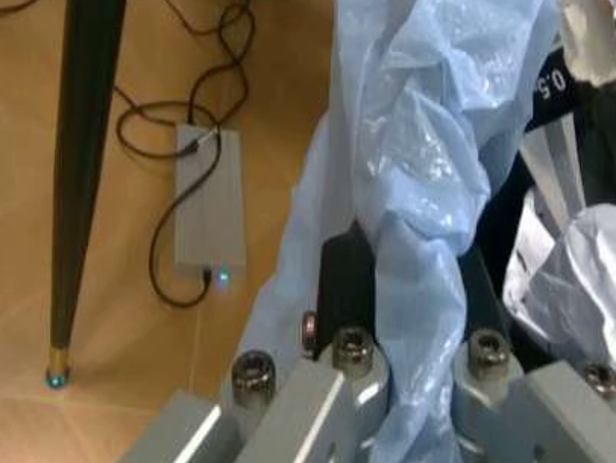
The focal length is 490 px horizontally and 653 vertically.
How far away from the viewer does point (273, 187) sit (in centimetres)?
112.9

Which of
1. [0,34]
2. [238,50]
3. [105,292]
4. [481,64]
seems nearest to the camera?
[481,64]

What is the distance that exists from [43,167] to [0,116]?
0.121 meters

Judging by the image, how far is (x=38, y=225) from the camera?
3.069ft

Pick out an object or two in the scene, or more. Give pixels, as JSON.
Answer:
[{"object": "crinkled light-blue bag", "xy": [431, 87]}]

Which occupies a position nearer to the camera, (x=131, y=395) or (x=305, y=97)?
(x=131, y=395)

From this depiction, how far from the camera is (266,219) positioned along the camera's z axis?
3.563ft

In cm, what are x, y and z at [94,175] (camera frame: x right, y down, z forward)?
(-23.5, -4.7, 56.8)

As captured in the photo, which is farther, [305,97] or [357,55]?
[305,97]

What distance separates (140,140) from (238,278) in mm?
310

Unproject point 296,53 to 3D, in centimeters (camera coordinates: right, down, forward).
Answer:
(-2.8, -35.8, 133.1)

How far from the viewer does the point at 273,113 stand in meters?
1.219

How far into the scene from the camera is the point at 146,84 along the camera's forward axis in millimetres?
1137

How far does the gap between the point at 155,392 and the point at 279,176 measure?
45.2 centimetres

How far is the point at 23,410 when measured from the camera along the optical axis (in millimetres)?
805

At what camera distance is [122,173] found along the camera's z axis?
40.45 inches

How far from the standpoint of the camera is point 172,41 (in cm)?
121.1

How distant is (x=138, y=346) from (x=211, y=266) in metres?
0.170
